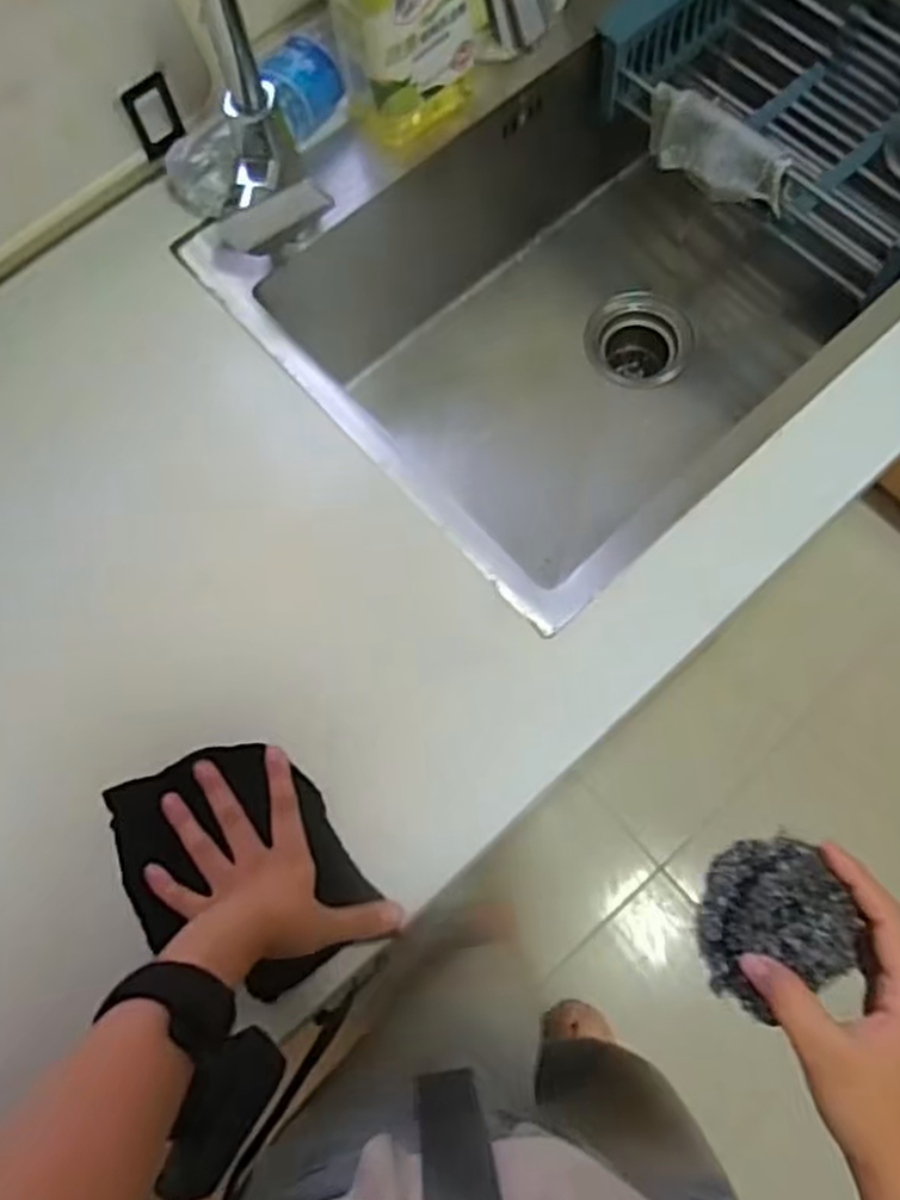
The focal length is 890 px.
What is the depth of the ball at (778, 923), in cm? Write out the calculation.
Edges: (773, 836), (773, 1025)
Real size: about 8.8 cm
Size in pixels = 1025 - 836 = 189 px
Depth = focal length * real size / size in pixels = 890 * 8.8 / 189 = 41.4 cm
